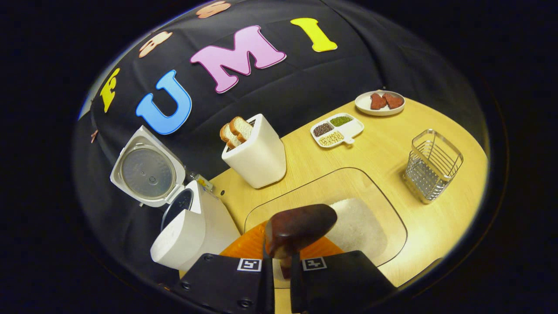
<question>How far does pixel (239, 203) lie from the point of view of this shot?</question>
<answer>42.2 centimeters.</answer>
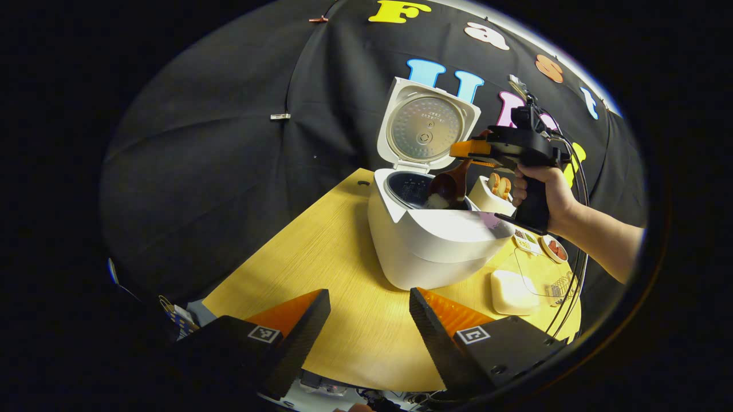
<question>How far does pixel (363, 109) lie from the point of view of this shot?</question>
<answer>65.6 centimeters.</answer>
